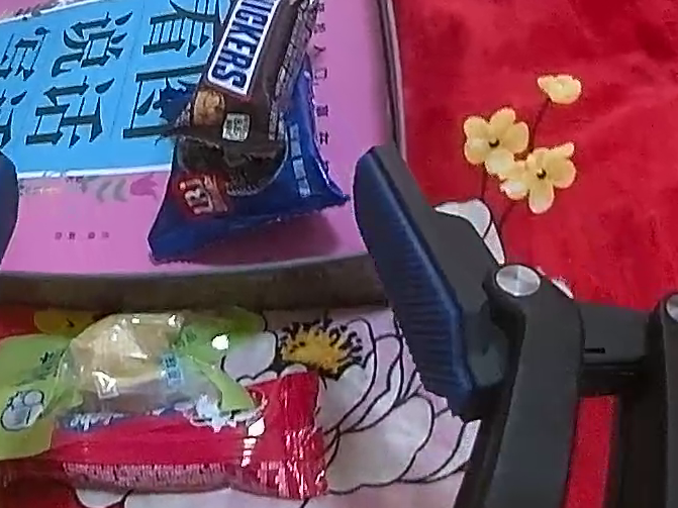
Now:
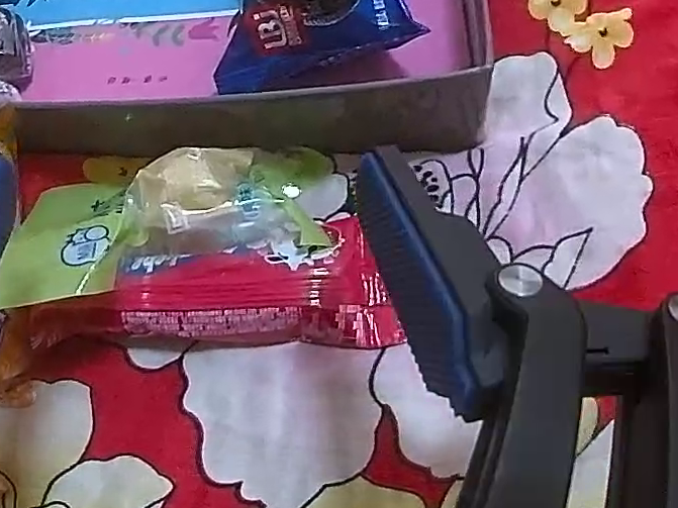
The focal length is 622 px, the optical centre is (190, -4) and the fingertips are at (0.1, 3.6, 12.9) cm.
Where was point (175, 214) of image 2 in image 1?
[104, 382]
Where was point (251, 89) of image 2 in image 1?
[180, 256]
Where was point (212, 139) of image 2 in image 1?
[147, 302]
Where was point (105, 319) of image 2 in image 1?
[51, 467]
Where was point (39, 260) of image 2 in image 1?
out of view
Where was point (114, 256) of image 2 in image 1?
[48, 420]
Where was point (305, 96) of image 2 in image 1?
[223, 273]
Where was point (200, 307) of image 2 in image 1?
[132, 462]
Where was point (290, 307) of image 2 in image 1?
[214, 464]
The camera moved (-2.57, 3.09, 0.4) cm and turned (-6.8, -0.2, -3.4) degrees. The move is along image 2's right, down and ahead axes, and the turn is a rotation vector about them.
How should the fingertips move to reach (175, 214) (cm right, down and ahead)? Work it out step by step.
Same point in image 1: (104, 382)
Lens distortion: too large to triangulate
Estimated depth ≈ 15.8 cm
Right of the camera ≈ -0.4 cm
Down from the camera ≈ 5.8 cm
From the fingertips = (right, down, depth) - fingertips = (-0.4, 5.8, 15.8) - (0.1, 3.6, 12.9) = (-0.5, 2.2, 2.9) cm
Between the fingers? no
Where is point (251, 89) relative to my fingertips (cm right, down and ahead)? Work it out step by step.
Same point in image 1: (180, 256)
Lens distortion: too large to triangulate
Estimated depth ≈ 19.9 cm
Right of the camera = (x - centre x) × depth / focal length = (251 - 190) × 19.9 / 622 = 2.0 cm
Down from the camera = (y - centre y) × depth / focal length = (89 - (-4)) × 19.9 / 622 = 3.0 cm
From the fingertips = (right, down, depth) - fingertips = (2.0, 3.0, 19.9) - (0.1, 3.6, 12.9) = (1.9, -0.6, 7.0) cm
Between the fingers? no
